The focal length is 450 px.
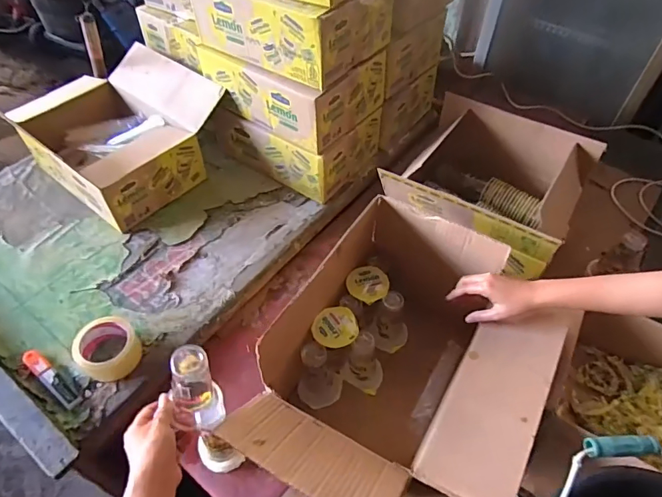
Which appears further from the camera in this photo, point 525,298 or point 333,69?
point 333,69

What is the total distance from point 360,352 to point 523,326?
10.22 inches

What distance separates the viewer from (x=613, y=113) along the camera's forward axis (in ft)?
4.20

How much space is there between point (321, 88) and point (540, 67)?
0.86 m

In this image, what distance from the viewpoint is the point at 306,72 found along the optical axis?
804 millimetres

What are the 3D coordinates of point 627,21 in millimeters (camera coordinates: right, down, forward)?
(770, -589, 1159)

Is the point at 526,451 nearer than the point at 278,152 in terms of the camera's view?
Yes

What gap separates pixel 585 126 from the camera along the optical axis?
1.33m

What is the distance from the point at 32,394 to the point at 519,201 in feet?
3.11

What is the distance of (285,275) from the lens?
0.94 m

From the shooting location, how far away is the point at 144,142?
97.5cm

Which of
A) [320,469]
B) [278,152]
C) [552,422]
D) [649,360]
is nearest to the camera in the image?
[320,469]

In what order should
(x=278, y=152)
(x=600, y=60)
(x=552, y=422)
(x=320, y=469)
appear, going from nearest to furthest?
(x=320, y=469)
(x=552, y=422)
(x=278, y=152)
(x=600, y=60)

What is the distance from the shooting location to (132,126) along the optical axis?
1.06 metres

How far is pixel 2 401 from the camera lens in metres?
0.68

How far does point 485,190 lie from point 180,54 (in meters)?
0.76

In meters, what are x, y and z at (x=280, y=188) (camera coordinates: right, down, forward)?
(-0.119, -0.143, 1.060)

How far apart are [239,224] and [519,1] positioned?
1.02m

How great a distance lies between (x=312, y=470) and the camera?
0.54 m

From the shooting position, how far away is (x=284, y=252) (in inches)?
37.13

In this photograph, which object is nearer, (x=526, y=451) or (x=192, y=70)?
(x=526, y=451)

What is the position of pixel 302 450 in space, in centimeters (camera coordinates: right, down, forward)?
(-3.6, 25.4, 56.1)

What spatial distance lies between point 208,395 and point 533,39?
1314mm
